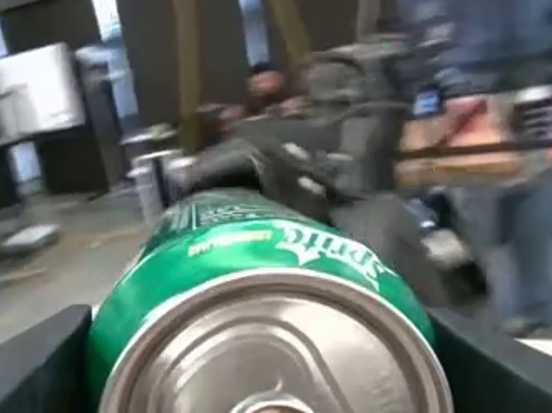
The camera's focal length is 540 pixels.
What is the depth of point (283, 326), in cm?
7.7
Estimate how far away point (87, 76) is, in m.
4.280
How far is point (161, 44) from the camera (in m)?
4.022
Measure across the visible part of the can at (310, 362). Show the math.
Physical size ≈ 5.4 cm
Opposite edges: (87, 362), (435, 362)
Size in pixels = 435 - 87 = 348 px
